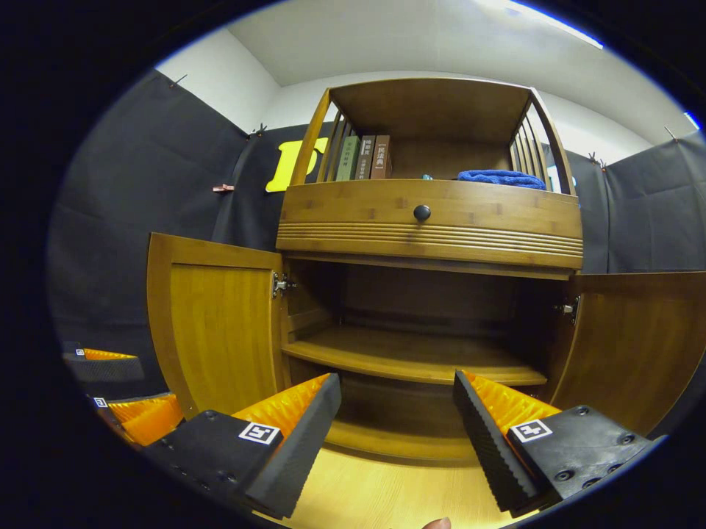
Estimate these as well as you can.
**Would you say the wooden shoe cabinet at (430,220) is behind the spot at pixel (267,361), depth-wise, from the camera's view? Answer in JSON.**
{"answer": false}

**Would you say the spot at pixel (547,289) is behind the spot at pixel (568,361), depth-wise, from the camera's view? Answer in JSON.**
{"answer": true}

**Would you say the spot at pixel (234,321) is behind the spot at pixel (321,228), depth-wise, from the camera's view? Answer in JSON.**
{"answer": false}

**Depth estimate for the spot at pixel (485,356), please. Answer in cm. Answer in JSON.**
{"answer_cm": 41.8}

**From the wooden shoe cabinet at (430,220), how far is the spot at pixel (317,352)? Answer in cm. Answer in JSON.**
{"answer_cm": 35.3}

